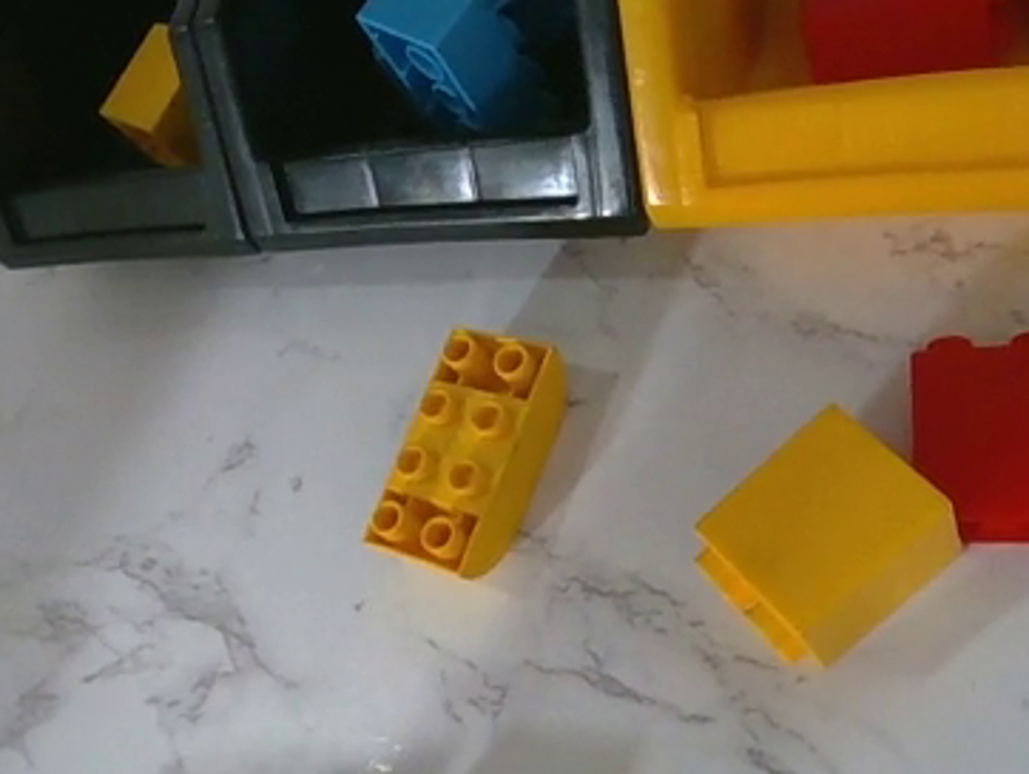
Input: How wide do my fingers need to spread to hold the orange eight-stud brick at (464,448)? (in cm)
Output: 4cm
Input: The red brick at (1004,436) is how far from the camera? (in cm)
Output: 22cm
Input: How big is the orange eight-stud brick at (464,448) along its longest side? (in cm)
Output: 6cm
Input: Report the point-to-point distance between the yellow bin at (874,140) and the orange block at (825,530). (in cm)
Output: 8cm
